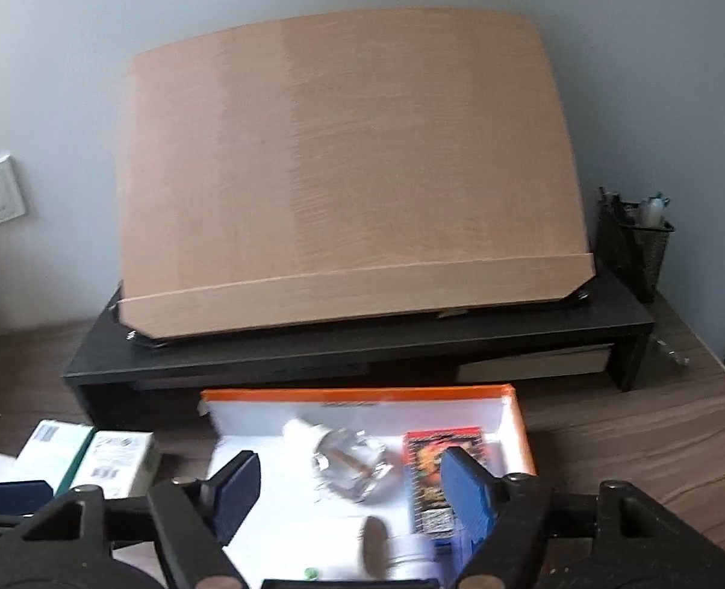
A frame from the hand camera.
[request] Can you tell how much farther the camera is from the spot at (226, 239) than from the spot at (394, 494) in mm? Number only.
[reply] 54
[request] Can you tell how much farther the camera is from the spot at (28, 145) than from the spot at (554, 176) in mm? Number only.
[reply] 66
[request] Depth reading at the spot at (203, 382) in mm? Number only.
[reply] 379
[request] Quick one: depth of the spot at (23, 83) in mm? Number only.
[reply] 364
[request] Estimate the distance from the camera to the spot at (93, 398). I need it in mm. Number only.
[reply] 324
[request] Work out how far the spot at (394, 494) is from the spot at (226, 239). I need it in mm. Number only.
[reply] 222
